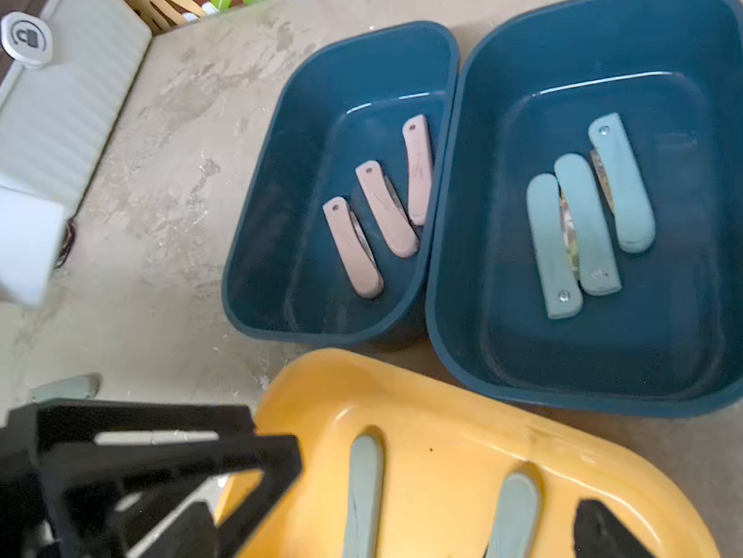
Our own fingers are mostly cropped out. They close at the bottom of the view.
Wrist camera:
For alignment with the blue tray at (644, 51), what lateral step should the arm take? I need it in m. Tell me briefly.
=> It comes to 0.171 meters right.
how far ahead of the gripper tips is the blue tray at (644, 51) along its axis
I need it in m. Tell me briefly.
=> About 0.288 meters.
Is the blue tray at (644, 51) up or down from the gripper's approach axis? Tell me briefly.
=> You'd move up.
